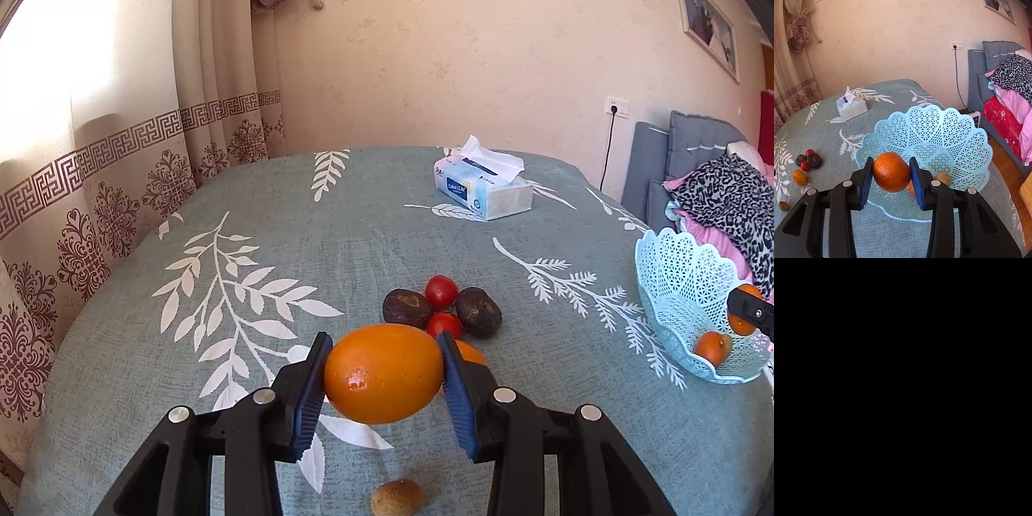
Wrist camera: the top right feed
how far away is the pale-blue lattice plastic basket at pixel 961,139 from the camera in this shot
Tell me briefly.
8.3 inches from the camera.
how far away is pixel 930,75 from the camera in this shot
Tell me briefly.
47.3 inches from the camera.
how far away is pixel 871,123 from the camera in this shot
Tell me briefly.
13.6 inches from the camera.
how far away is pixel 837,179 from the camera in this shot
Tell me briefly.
8.2 inches from the camera.
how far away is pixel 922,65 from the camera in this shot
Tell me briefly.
44.4 inches from the camera.
